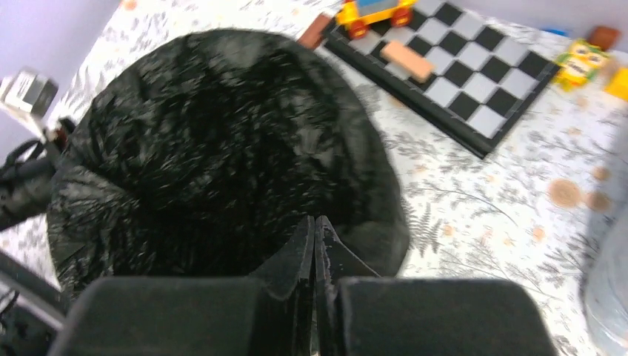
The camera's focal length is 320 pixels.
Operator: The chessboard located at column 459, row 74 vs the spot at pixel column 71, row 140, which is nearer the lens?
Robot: The spot at pixel column 71, row 140.
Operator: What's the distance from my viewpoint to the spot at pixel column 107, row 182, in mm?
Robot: ~246 millimetres.
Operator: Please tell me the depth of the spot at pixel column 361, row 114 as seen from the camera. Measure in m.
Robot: ~0.216 metres.
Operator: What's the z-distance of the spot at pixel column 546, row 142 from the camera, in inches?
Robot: ~17.7 inches.
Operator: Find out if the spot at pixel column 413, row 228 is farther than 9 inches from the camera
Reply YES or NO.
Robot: YES.
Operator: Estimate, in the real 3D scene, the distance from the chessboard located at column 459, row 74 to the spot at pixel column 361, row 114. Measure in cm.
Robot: ~31.4 centimetres.
